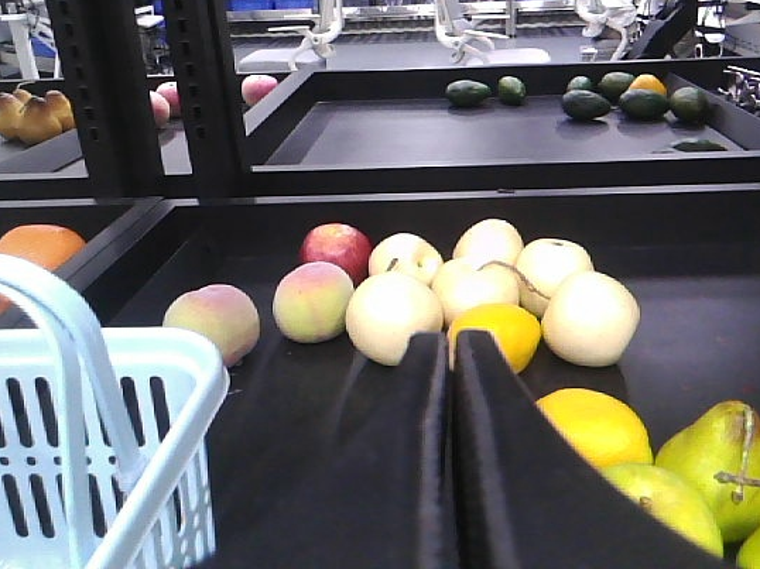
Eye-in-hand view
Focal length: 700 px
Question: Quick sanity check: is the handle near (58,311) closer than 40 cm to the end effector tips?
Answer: Yep

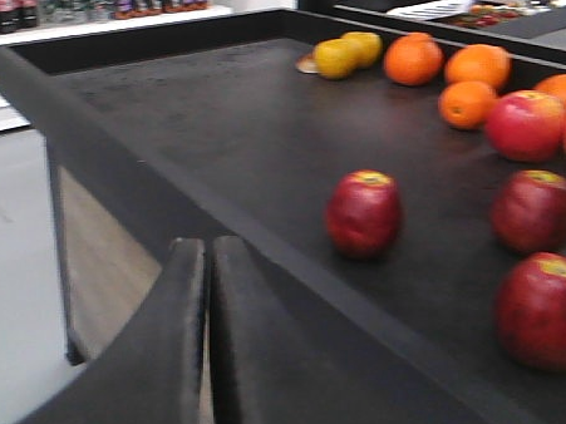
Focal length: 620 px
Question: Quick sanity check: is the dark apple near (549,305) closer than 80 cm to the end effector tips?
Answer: Yep

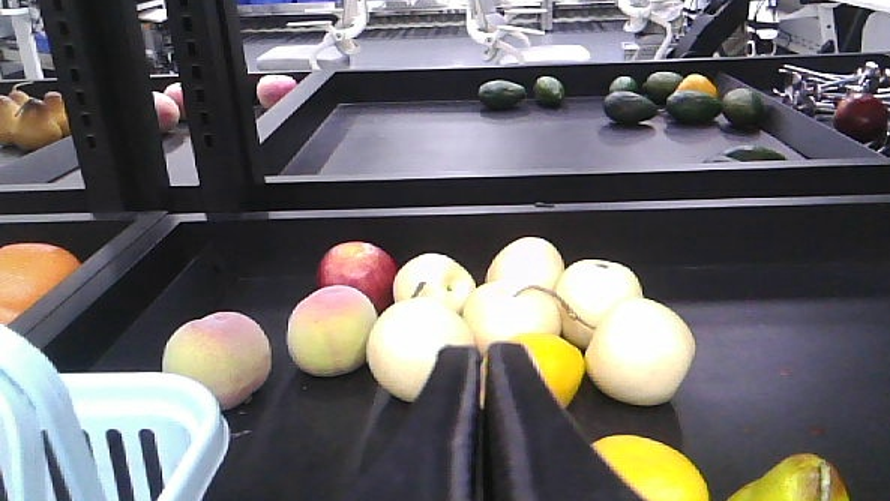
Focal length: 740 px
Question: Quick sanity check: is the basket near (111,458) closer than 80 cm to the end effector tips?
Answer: Yep

